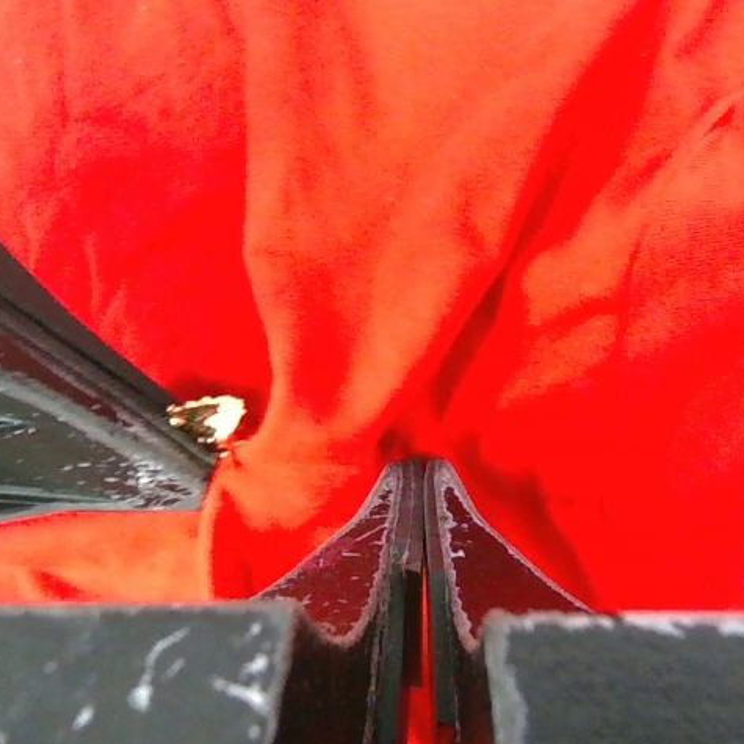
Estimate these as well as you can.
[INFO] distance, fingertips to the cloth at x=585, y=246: 60 millimetres
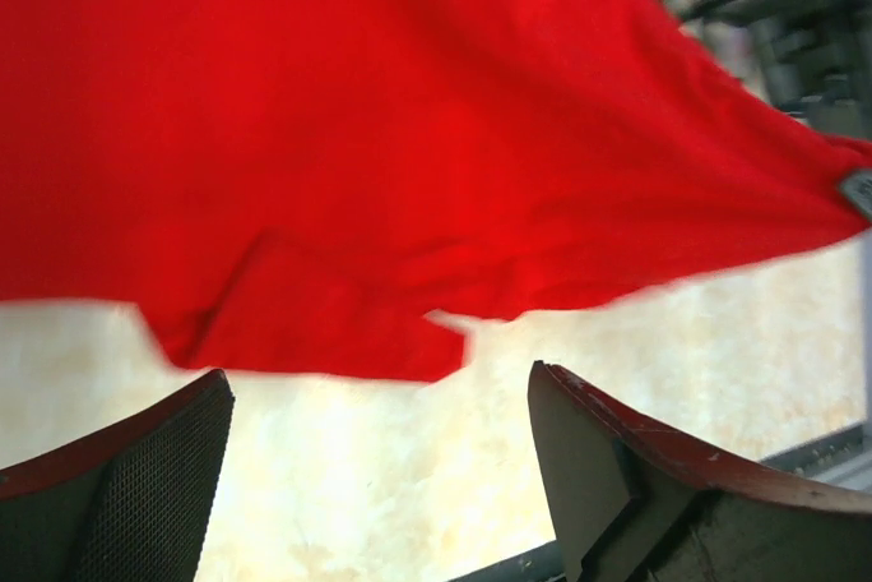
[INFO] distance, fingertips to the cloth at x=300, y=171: 186 millimetres
